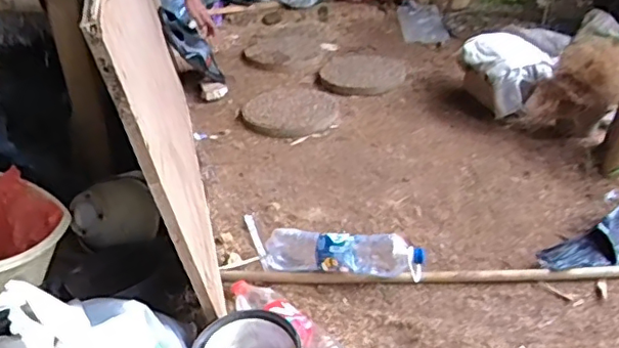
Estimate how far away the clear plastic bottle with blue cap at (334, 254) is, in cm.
120.4
